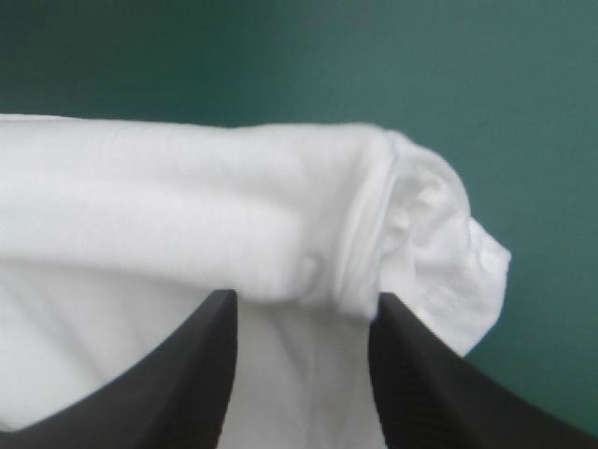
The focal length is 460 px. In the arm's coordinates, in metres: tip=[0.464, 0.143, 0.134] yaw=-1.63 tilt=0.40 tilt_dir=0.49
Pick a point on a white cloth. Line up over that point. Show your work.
White cloth: pixel (129, 219)
Spot straight below the gripper: (323, 297)
Gap right in the picture ≈ -0.069 m
Gap up in the picture ≈ 0.024 m
Picture right, in the arm's axes = (cos(yaw), sin(yaw)) = (cos(-1.63), sin(-1.63)) = (-0.059, -0.998)
Picture up, in the arm's axes = (-sin(yaw), cos(yaw)) = (0.998, -0.059)
Move = gap right × picture right + gap up × picture up = -0.069 × (-0.059, -0.998) + 0.024 × (0.998, -0.059) = (0.028, 0.067) m
Goal = tip + move = (0.464, 0.143) + (0.028, 0.067) = (0.492, 0.210) m
Length of the move = √(0.028² + 0.067²) = 0.073 m
Lined up already (within 0.02 m)? 0.073 ≥ 0.02, so no
